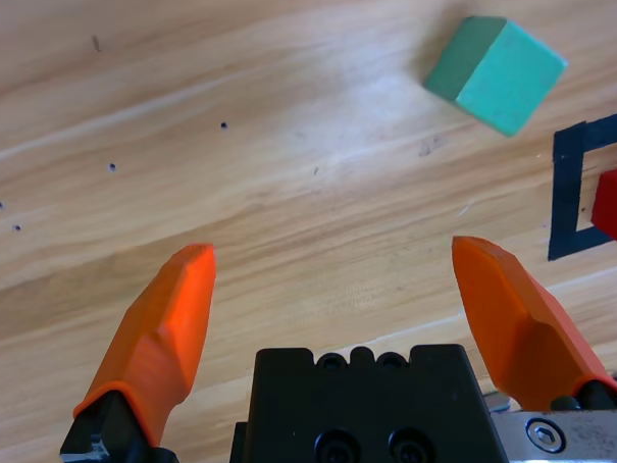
Is the tape square near (568,194) nearer the camera than the green cube near (495,70) is?
No.

Is the point at (445,233) or the point at (230,60) the nearer one? Answer in a sentence.
In the depth comparison of the point at (445,233) and the point at (230,60), the closer one is the point at (230,60).

Depth check: is the point at (422,60) in front of the point at (297,415) from the camera's point of view?
No.

Is the distance from the camera to the point at (7,369) greater than the distance to the point at (30,69)?
Yes.

How far does the camera sit from the point at (73,115)? Answer in a sentence.
The distance from the camera to the point at (73,115) is 208 mm.

